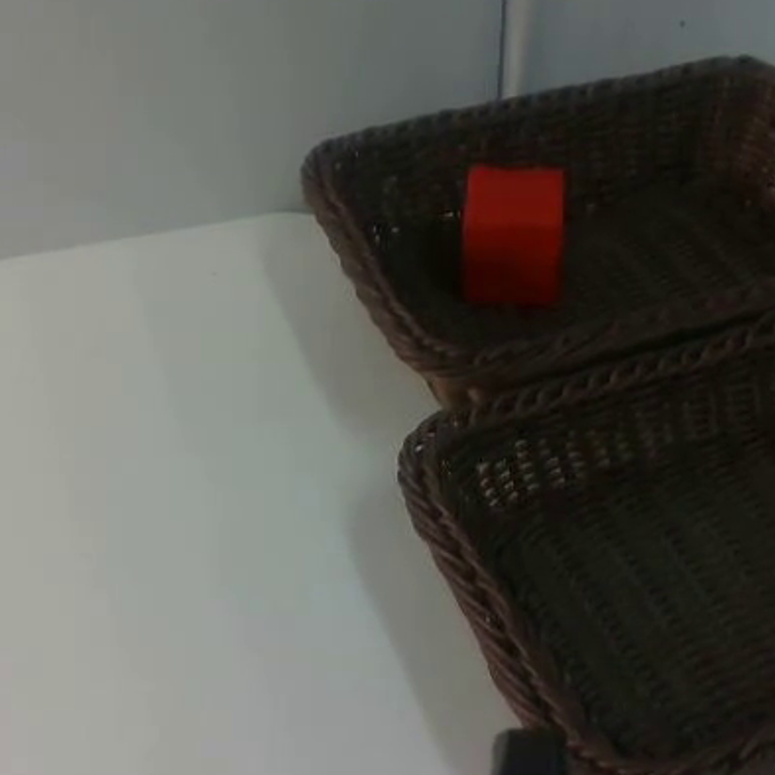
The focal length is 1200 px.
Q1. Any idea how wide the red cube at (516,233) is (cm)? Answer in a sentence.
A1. From the image, the width of the red cube at (516,233) is estimated at 4.9 cm.

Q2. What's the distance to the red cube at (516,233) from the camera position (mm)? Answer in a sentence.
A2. The estimated depth of the red cube at (516,233) from the camera is 588 mm.

